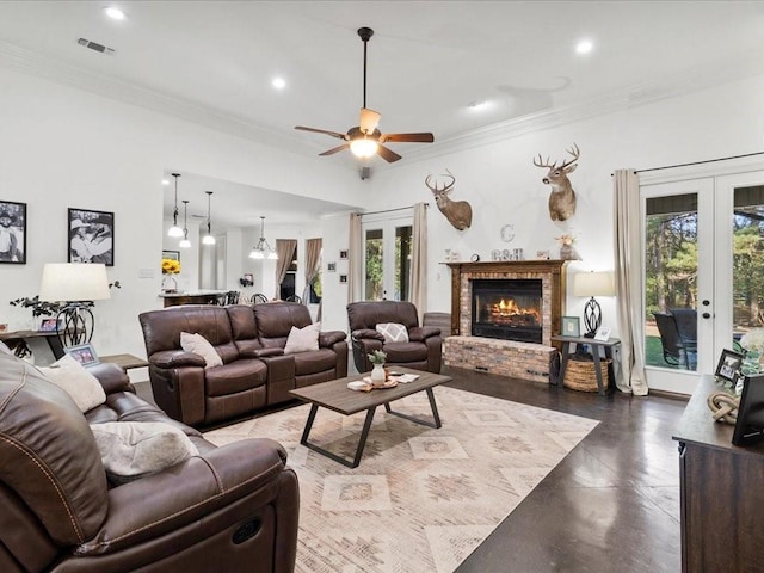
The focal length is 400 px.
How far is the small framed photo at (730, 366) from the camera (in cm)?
218.0
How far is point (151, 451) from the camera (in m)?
1.334
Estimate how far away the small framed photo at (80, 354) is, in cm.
344.1
